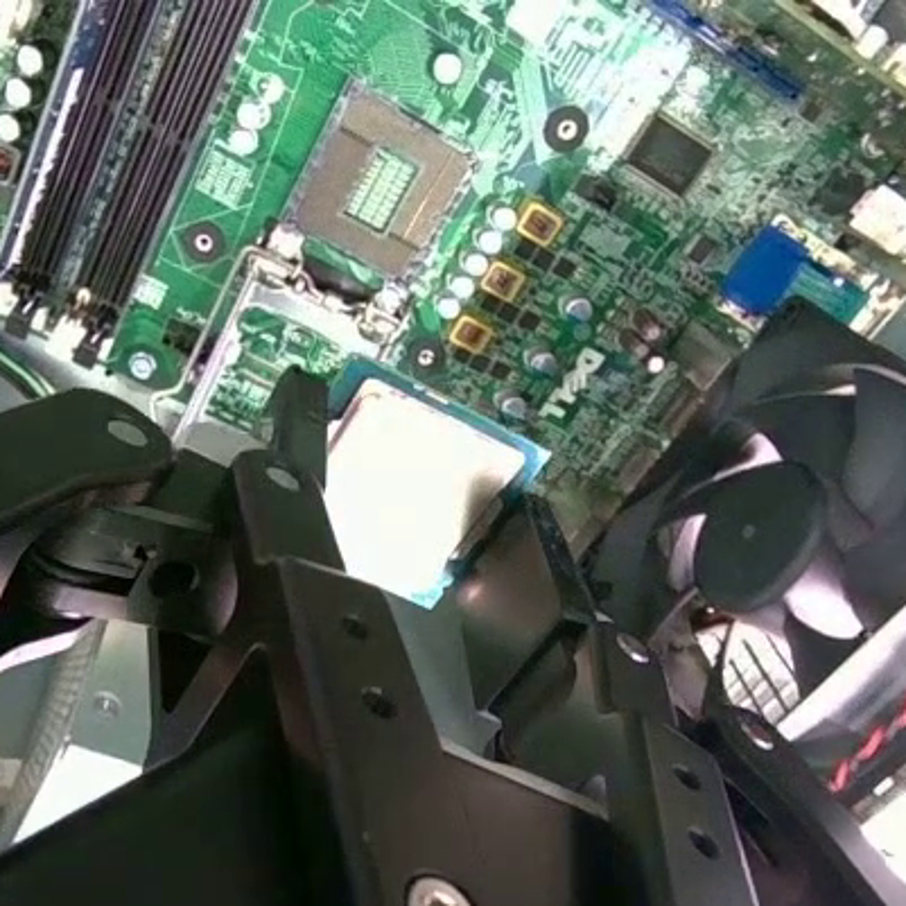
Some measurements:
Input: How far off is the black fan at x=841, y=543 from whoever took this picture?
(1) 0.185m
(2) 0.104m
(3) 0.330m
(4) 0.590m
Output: 1
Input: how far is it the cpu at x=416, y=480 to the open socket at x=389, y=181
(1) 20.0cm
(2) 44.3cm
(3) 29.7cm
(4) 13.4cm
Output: 4
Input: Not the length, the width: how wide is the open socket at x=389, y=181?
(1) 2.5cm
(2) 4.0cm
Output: 2
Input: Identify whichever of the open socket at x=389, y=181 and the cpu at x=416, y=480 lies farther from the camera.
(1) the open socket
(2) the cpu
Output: 1
